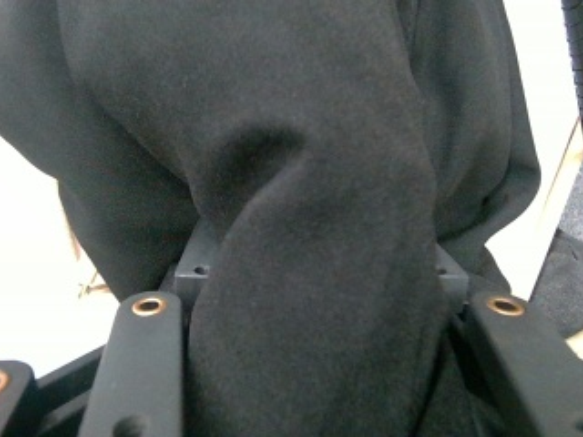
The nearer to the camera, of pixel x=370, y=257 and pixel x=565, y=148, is pixel x=370, y=257.
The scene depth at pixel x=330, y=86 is 6.7 centimeters.
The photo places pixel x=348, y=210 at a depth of 6.3 centimeters.
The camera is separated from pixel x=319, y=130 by 6.4 centimeters.
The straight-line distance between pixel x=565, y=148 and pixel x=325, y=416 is 31.5 centimeters.
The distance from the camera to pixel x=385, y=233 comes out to 6.4 centimeters.
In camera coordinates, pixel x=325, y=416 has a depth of 5.8 centimeters.
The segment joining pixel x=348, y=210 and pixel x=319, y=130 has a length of 1.4 centimeters.
